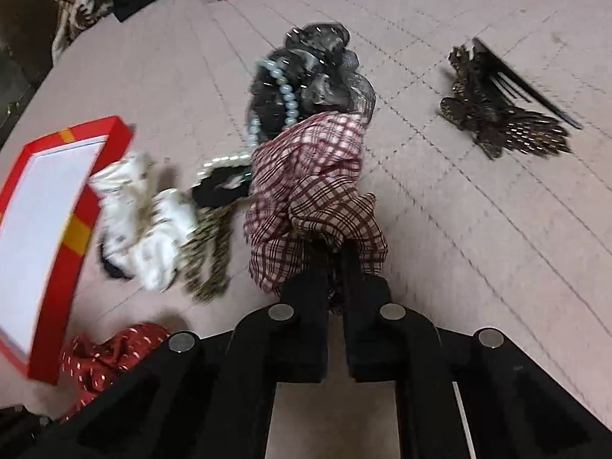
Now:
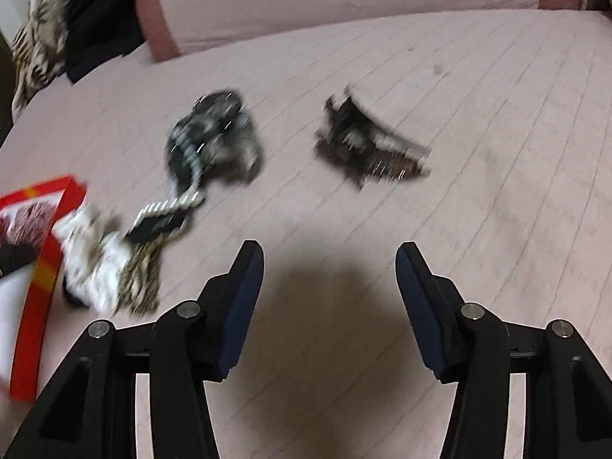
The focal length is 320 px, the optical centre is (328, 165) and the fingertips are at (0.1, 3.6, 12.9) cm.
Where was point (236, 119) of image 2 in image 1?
[343, 56]
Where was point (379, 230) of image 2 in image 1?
[518, 207]
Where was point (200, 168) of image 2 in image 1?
[297, 113]
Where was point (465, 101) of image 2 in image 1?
[588, 77]
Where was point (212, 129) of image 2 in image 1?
[315, 66]
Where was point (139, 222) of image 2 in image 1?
[205, 176]
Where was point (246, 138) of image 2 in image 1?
[357, 79]
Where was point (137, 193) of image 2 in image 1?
[200, 140]
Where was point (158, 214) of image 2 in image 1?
[236, 169]
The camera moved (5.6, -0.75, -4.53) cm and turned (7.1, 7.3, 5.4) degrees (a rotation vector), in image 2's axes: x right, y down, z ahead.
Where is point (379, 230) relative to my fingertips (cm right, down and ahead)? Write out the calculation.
In image 1: (518, 207)
Lens distortion: too large to triangulate
Estimated depth ~ 21.1 cm
Right of the camera = (x - centre x) * depth / focal length = (379 - 328) * 21.1 / 320 = 3.4 cm
Down from the camera = (y - centre y) * depth / focal length = (230 - 165) * 21.1 / 320 = 4.3 cm
Offset = (right, down, depth) - fingertips = (3.4, 4.3, 21.1) - (0.1, 3.6, 12.9) = (3.3, 0.7, 8.2) cm
Between the fingers? no
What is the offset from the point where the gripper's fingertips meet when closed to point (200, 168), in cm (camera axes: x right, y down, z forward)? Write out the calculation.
In image 1: (297, 113)
Lens distortion: too large to triangulate
Estimated depth ~ 23.8 cm
Right of the camera ~ -10.0 cm
Down from the camera ~ 0.2 cm
Offset = (right, down, depth) - fingertips = (-10.0, 0.2, 23.8) - (0.1, 3.6, 12.9) = (-10.1, -3.4, 10.9) cm
Between the fingers? no
